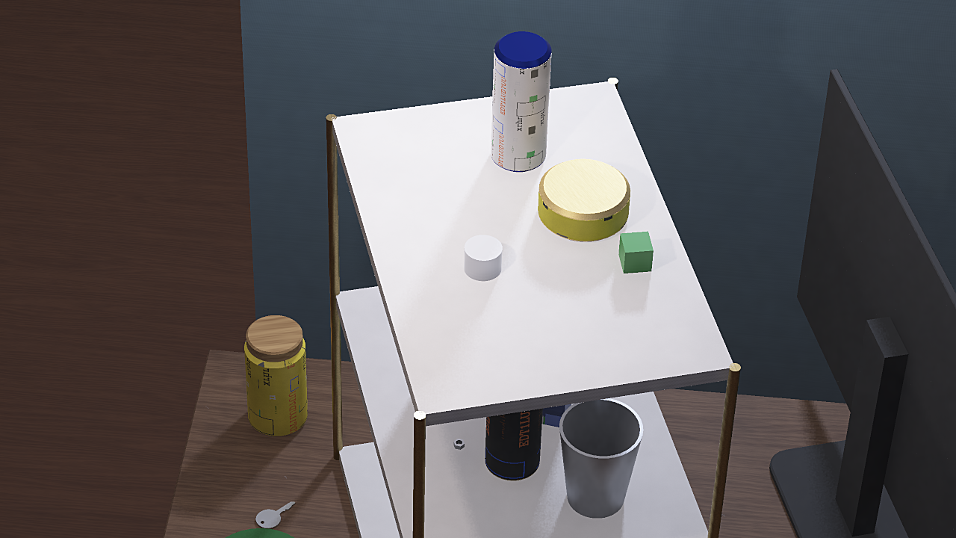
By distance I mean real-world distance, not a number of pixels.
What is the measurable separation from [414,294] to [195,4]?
7.599 feet

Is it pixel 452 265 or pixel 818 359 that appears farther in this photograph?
pixel 818 359

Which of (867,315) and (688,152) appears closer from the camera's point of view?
(867,315)

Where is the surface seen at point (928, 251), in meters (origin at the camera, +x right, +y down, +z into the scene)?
(0.435, -0.017, 2.513)

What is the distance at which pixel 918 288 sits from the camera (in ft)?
8.361

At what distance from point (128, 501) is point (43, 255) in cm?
54.4

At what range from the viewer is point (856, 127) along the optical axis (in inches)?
104.76

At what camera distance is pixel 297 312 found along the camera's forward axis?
134.04 inches

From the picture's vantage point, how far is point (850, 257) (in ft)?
8.979

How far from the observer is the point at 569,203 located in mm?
2391

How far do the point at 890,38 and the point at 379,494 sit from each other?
80.2 cm

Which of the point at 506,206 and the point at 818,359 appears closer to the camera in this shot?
the point at 506,206

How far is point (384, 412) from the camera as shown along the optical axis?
2.564 metres

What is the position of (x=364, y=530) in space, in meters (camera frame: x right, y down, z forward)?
(-0.120, 0.277, 2.762)

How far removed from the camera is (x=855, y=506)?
275.1 centimetres

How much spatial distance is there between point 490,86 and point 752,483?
60.0 centimetres

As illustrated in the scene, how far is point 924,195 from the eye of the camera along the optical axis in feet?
10.387
